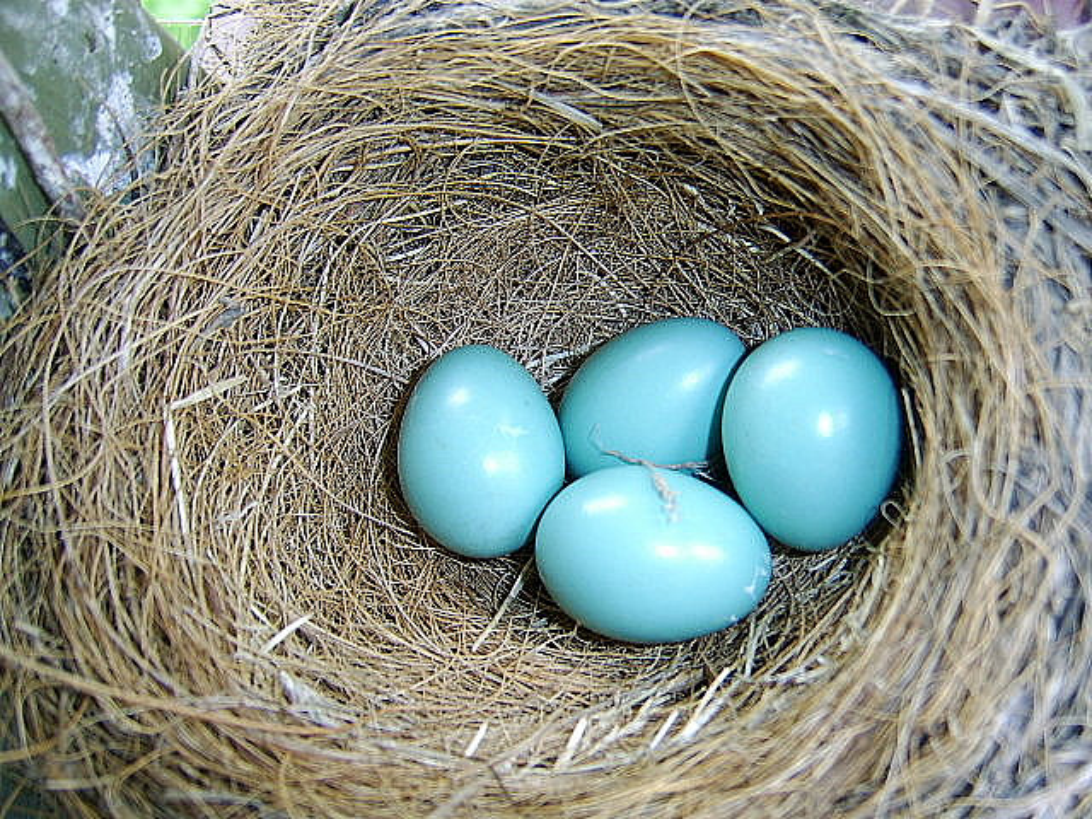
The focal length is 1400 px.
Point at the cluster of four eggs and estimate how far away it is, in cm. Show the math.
Location: (647, 468)
Edge pixels: (401, 485), (900, 444)
Span in pixels = sqrt((900 - 401)^2 + (485 - 444)^2) = 501 px
Real span: about 6.1 cm
Depth = focal length * real span / span in pixels = 1400 * 6.1 / 501 = 17.0 cm
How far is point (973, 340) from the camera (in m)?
0.15
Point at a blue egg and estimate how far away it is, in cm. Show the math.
Location: (650, 555)
Edge pixels: (536, 536), (768, 574)
Span in pixels = sqrt((768 - 536)^2 + (574 - 536)^2) = 235 px
Real span: about 2.8 cm
Depth = focal length * real span / span in pixels = 1400 * 2.8 / 235 = 16.7 cm
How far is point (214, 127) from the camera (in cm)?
17.3
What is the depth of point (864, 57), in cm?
16.1
